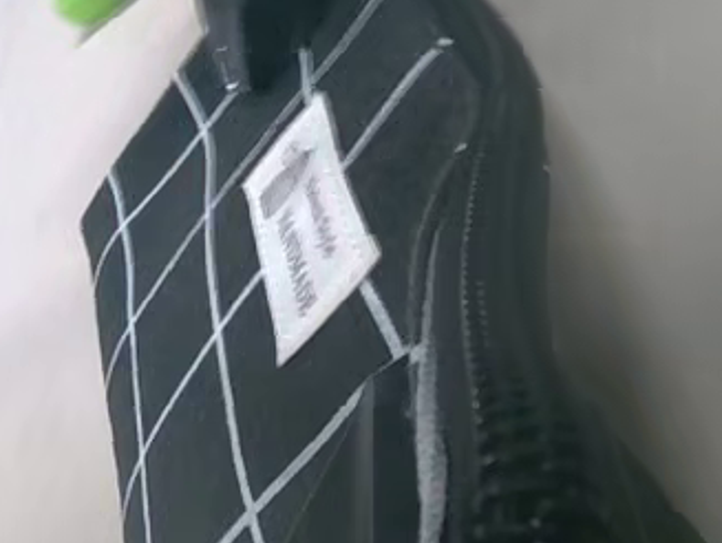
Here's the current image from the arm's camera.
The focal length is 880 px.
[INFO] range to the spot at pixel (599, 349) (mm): 115
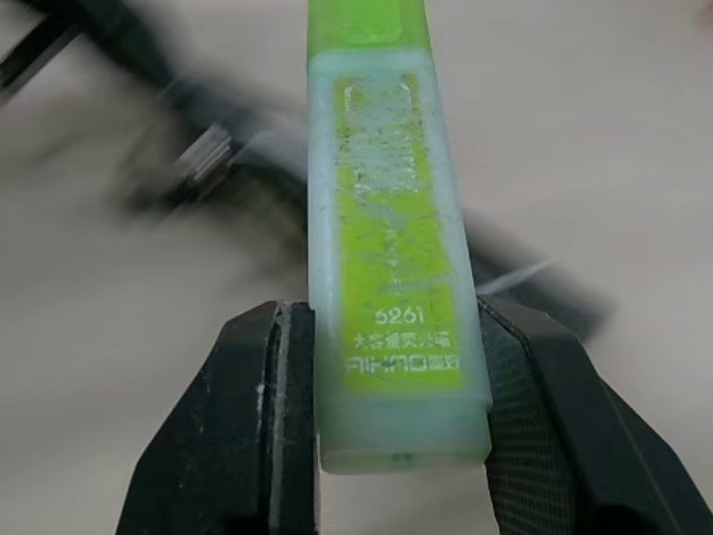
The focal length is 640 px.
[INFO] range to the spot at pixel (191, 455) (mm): 63
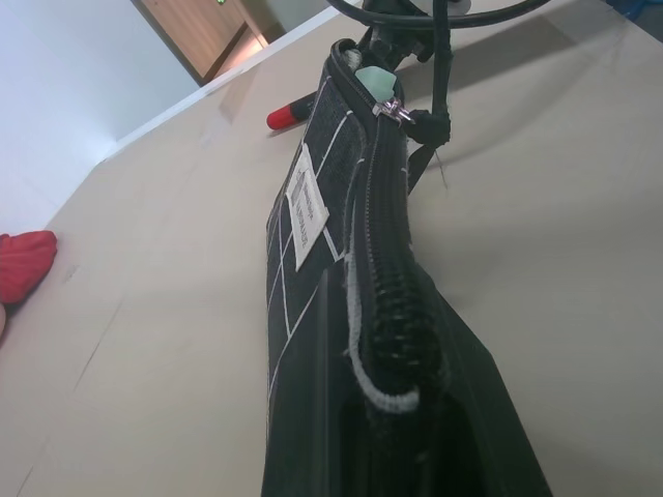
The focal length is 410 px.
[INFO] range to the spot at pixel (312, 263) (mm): 123
